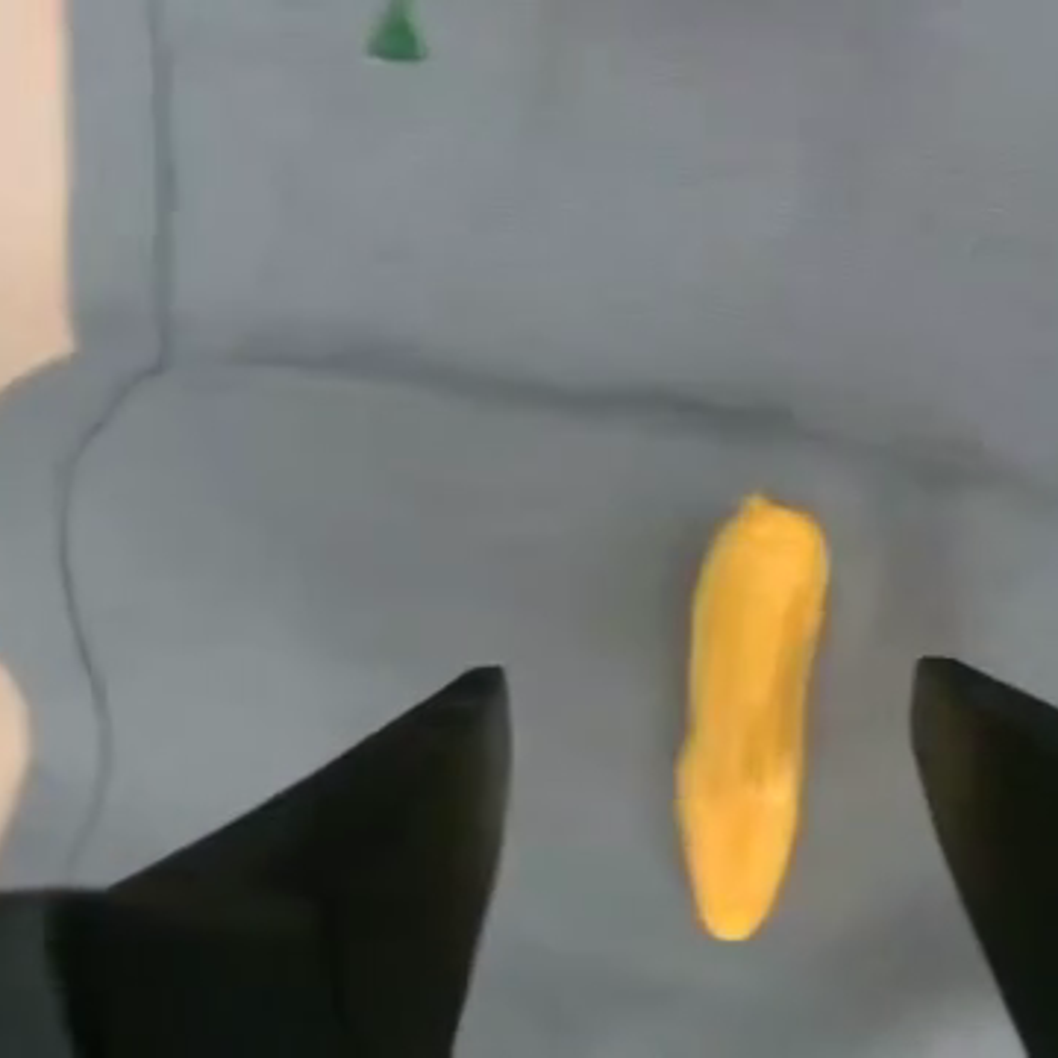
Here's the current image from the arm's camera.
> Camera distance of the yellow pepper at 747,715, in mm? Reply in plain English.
Along the camera's viewing axis, the yellow pepper at 747,715 is 121 mm out.
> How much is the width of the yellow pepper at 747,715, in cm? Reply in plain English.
The breadth of the yellow pepper at 747,715 is about 1.6 cm.
